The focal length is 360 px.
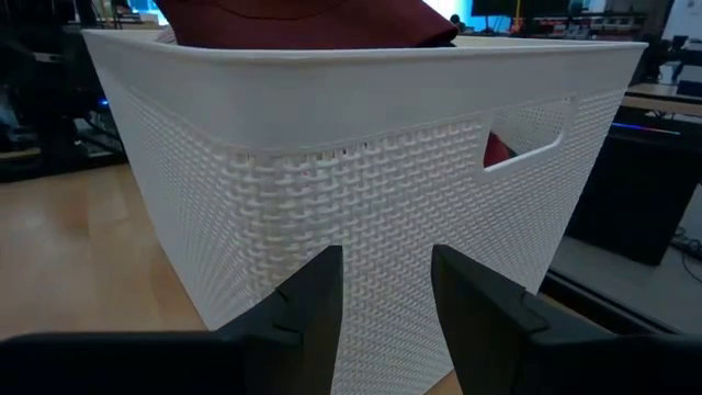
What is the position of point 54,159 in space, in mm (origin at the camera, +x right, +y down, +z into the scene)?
(-490, -66, 576)

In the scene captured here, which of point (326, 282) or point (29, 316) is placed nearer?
point (326, 282)

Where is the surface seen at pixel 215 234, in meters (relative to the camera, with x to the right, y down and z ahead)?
(-0.059, 0.015, 0.152)

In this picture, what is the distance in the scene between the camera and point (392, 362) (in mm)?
189

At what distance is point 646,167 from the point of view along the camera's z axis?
1.60 m

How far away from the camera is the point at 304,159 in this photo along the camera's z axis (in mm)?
108

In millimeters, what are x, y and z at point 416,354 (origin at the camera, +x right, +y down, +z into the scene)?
(35, 87, 200)

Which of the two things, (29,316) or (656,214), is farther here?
(656,214)

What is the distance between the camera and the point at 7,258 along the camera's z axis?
1.222 feet

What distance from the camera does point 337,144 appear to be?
0.11m

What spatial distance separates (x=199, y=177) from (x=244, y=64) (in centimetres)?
6.6

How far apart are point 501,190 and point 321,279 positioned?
0.410ft

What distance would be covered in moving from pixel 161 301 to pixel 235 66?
0.30 meters

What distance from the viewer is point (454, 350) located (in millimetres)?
88

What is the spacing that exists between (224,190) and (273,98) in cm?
4.0

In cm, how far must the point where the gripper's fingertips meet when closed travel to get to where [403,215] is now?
3.4

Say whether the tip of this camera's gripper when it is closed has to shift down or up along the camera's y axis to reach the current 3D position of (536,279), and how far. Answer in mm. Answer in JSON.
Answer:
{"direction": "down", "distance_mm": 39}

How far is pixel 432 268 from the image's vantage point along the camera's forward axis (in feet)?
0.34

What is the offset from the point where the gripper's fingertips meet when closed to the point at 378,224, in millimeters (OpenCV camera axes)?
(-1, -9, 25)

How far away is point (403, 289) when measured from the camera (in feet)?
0.53

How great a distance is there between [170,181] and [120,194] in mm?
404

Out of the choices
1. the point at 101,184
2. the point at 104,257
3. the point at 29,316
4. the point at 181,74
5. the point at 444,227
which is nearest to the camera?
the point at 181,74

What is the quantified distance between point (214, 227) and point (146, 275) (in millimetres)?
258

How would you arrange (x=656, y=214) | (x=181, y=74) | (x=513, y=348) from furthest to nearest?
(x=656, y=214), (x=181, y=74), (x=513, y=348)

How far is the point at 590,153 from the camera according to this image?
216 mm

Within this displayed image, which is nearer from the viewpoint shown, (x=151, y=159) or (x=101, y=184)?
(x=151, y=159)

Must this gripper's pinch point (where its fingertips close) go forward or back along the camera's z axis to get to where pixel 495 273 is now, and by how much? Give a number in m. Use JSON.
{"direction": "back", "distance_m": 0.026}
